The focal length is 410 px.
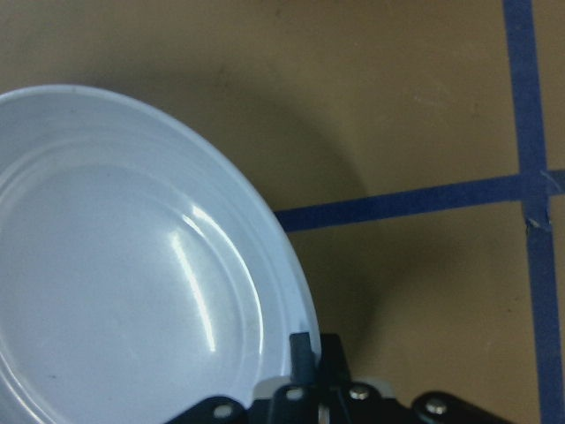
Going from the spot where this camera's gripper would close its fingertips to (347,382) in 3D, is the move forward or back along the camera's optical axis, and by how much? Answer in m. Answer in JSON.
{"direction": "back", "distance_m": 0.040}

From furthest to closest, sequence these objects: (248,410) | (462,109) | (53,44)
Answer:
(53,44) → (462,109) → (248,410)

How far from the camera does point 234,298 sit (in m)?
0.18

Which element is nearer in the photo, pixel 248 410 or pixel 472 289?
pixel 248 410

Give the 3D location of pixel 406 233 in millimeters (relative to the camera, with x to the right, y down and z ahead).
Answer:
(50, 8, 168)

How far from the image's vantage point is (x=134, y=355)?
0.19 metres

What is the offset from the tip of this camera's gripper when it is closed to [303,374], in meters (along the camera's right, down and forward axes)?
(-0.006, -0.008, -0.034)

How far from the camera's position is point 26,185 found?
0.18 m

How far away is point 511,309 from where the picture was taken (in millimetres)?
168

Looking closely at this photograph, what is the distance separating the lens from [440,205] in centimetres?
16.5

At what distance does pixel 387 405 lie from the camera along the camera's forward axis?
109 millimetres

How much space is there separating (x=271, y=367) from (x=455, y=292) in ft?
0.27

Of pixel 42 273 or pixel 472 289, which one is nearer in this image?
pixel 472 289

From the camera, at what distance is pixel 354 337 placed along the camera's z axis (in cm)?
17.9

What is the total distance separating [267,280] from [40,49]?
5.60 inches

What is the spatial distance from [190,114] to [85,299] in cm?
9.8

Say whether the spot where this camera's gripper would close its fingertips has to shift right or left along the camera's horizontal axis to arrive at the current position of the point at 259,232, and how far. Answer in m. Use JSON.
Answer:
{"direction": "left", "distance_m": 0.022}

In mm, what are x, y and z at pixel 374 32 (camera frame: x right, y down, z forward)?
(35, -70, 158)

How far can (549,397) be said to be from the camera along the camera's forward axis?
171 mm

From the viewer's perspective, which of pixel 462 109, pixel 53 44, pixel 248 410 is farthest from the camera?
pixel 53 44

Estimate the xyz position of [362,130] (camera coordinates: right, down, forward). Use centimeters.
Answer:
(3.2, -3.3, 16.5)

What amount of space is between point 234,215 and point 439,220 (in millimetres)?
83

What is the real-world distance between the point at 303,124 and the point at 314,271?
0.203 ft

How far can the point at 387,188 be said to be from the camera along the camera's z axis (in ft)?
0.55

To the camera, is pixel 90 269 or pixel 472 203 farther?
pixel 90 269

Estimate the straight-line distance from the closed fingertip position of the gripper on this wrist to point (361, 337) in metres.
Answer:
0.03
